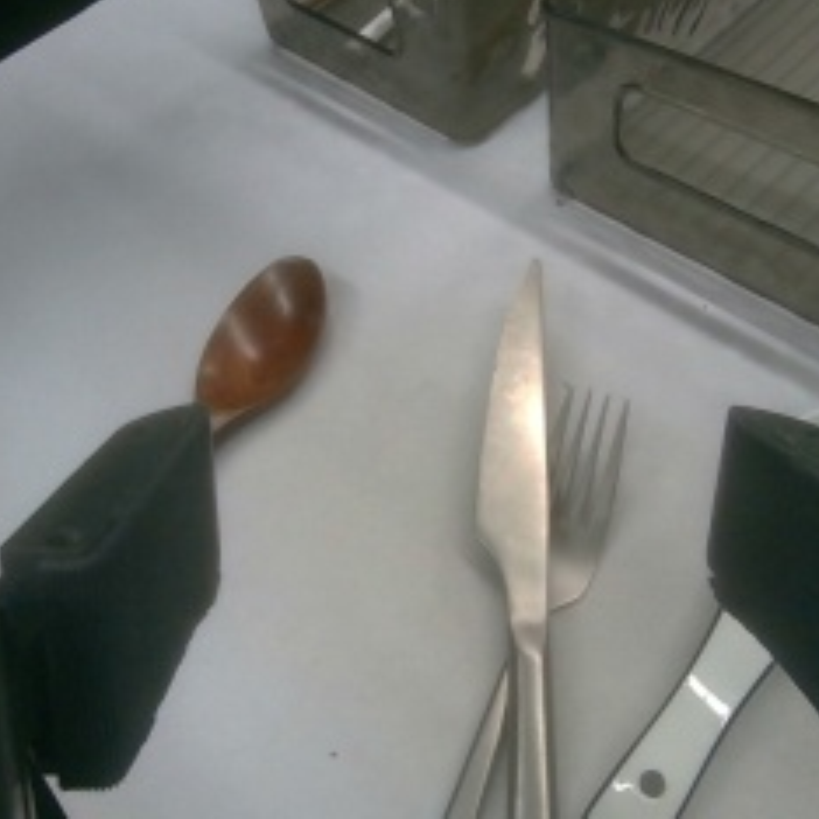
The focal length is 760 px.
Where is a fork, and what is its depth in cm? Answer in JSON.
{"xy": [582, 460], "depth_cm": 23.9}
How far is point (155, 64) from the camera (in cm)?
40.6
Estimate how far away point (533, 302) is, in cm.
24.8
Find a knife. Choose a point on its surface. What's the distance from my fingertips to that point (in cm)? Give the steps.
Where the fingertips would meet: pixel (455, 443), depth: about 11.2 cm
Knife: pixel (512, 470), depth: about 22.3 cm
Ahead = object depth - fingertip depth = 22.3 - 11.2 = 11.1 cm
Right of the fingertips: about 2.6 cm
Down from the fingertips: about 1.4 cm
Distance = sqrt(ahead^2 + right^2 + down^2) = sqrt(11.1^2 + 2.6^2 + 1.4^2) = 11.5 cm
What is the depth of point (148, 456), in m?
0.083
